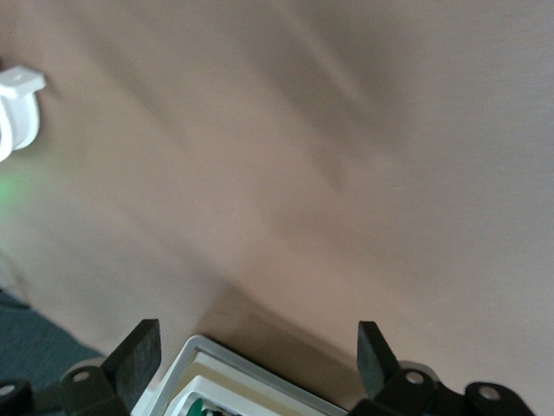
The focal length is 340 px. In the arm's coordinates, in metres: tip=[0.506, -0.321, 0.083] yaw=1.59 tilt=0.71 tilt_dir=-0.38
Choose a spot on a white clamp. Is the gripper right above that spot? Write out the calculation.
White clamp: pixel (20, 81)
Going straight down, the gripper lands at: (305, 219)
Error right in the image ≈ -0.188 m
Error up in the image ≈ 0.079 m
Image right, in the arm's axes = (cos(yaw), sin(yaw)) = (cos(1.59), sin(1.59)) = (-0.019, 1.000)
Image up, in the arm's axes = (-sin(yaw), cos(yaw)) = (-1.000, -0.019)
Move = error right * image right + error up * image up = -0.188 * (-0.019, 1.000) + 0.079 * (-1.000, -0.019) = (-0.075, -0.190) m
Goal = tip + move = (0.506, -0.321) + (-0.075, -0.190) = (0.431, -0.511) m
Length of the move = sqrt((-0.075)^2 + (-0.190)^2) = 0.204 m
Lined up (within 0.02 m)? 0.204 >= 0.02, so no
